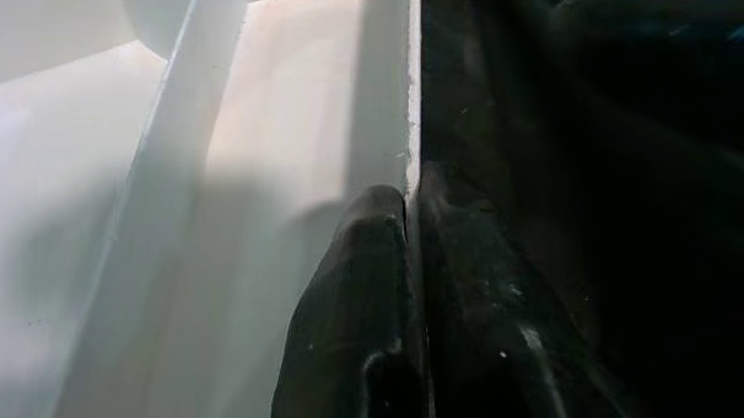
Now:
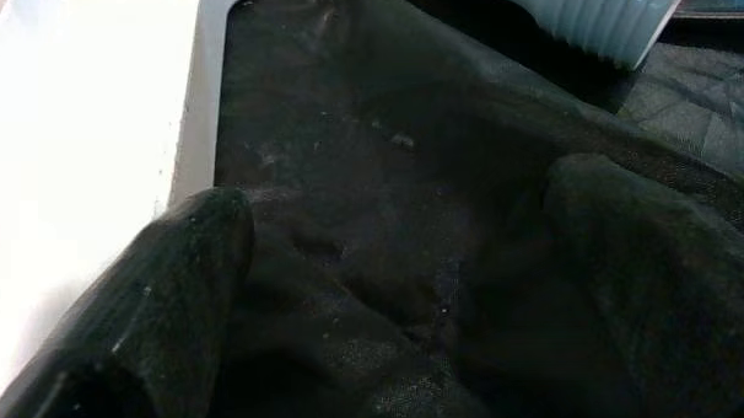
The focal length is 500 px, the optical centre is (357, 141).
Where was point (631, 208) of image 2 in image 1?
on the gripper
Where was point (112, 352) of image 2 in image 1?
on the gripper
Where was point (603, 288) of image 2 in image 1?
on the gripper
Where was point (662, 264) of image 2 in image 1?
on the gripper
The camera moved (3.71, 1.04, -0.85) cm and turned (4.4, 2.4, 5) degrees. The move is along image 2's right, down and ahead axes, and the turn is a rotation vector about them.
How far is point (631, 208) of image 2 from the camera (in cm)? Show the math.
Same point in image 1: it moves with the camera, so can't triangulate
Depth by eye ≈ 7.8 cm
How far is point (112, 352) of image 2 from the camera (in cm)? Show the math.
Same point in image 1: it moves with the camera, so can't triangulate
Depth by eye ≈ 5.5 cm
